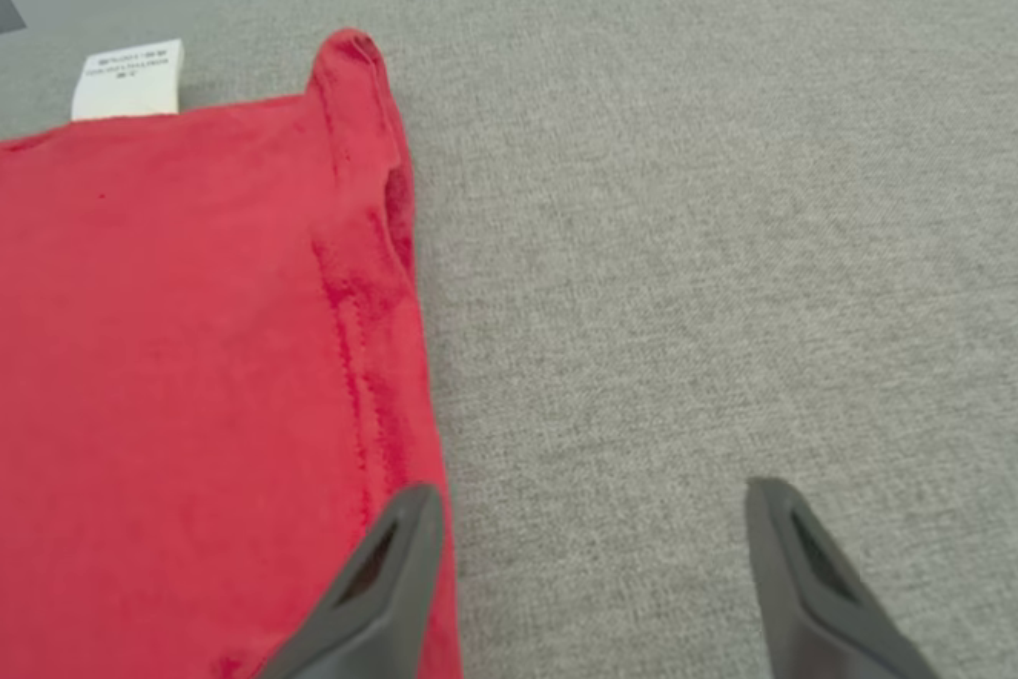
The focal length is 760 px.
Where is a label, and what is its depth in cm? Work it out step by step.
Pixel: (129, 80)
Edge pixels: (78, 84), (180, 76)
Apparent span = √((180 − 78)² + (84 − 76)²) = 102 px
True span ≈ 2.8 cm
Depth = focal length × true span / apparent span = 760 × 2.8 / 102 = 20.9 cm
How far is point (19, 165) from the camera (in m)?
0.188
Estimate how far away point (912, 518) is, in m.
0.125
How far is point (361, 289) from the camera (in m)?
0.151
